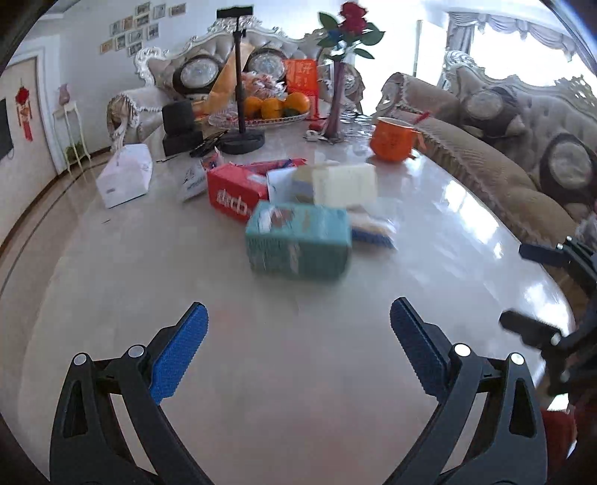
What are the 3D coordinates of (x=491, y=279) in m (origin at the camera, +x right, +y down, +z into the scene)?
(0.233, 0.045, 0.200)

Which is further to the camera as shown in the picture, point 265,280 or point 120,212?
point 120,212

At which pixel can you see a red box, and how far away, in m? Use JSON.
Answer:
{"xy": [235, 190], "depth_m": 0.249}

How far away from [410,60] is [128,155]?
136.38 inches

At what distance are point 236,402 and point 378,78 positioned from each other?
10.632 ft

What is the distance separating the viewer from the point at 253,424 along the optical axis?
11.4cm

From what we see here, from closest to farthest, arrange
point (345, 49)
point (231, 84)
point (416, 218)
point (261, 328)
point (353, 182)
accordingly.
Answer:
point (261, 328), point (353, 182), point (416, 218), point (345, 49), point (231, 84)

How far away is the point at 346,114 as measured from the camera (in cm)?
56.1

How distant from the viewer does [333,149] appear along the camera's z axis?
0.457m

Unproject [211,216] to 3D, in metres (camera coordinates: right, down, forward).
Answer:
(-0.110, -0.032, 0.277)

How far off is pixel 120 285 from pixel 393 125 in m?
0.491

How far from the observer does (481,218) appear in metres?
0.291

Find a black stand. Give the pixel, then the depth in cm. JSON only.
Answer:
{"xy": [243, 142], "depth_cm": 43.2}

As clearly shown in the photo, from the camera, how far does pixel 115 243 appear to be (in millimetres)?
234

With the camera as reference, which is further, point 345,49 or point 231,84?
point 231,84

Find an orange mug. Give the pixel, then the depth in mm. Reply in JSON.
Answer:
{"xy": [392, 140], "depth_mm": 382}

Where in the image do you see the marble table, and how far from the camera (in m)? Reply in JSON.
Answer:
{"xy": [261, 373], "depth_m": 0.142}

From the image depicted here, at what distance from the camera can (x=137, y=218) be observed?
0.901ft

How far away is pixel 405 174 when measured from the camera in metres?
0.385

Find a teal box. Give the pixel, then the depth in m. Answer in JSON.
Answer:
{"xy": [299, 244], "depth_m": 0.177}

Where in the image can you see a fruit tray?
[261, 119]

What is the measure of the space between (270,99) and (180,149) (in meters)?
0.281

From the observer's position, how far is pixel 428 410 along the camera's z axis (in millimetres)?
113
